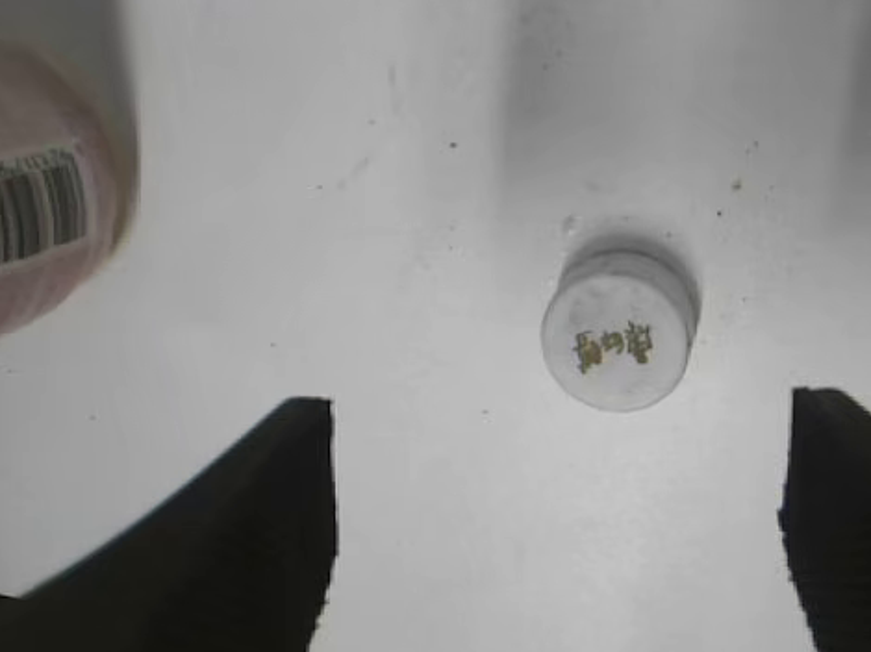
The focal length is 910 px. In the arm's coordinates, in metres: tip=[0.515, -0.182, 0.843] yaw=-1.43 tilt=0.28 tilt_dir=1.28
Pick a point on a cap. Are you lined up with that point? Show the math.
Cap: pixel (618, 338)
Where the gripper would land: (630, 320)
Gap right in the image ~ -0.003 m
Gap up in the image ~ -0.004 m
Image right, in the arm's axes = (cos(yaw), sin(yaw)) = (cos(-1.43), sin(-1.43)) = (0.140, -0.990)
Image up, in the arm's axes = (-sin(yaw), cos(yaw)) = (0.990, 0.140)
Move = gap right * image right + gap up * image up = -0.003 * (0.140, -0.990) + (-0.004) * (0.990, 0.140) = (-0.004, 0.002) m
Target = tip + move = (0.515, -0.182) + (-0.004, 0.002) = (0.511, -0.180) m
Distance to move = sqrt((-0.004)**2 + 0.002**2) = 0.004 m
Lined up (within 0.02 m)? 0.004 < 0.02, so yes
